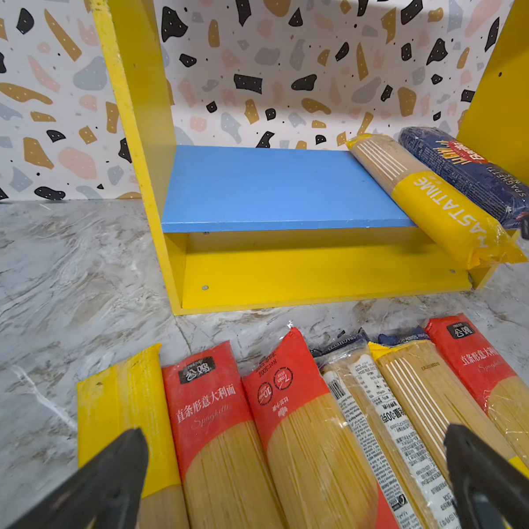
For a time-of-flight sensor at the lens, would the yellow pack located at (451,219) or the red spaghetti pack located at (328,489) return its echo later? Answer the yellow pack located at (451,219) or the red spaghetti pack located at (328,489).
The yellow pack
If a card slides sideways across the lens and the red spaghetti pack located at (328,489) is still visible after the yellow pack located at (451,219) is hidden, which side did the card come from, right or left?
Right
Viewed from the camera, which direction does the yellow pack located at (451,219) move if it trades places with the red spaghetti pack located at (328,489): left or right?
Left
